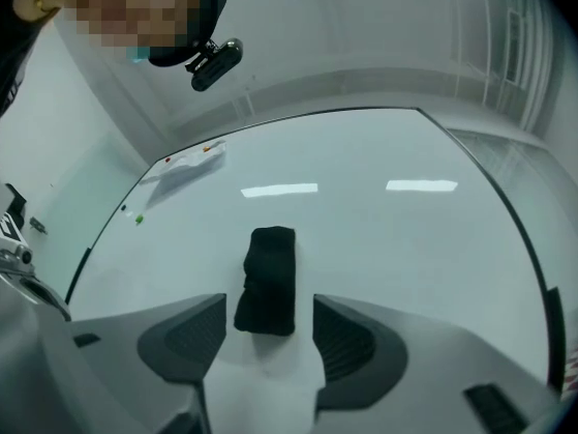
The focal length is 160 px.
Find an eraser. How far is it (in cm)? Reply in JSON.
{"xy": [269, 280], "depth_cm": 13.2}
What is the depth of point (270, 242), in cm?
16.0
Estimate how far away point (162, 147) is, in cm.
193.8
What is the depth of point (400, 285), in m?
0.124
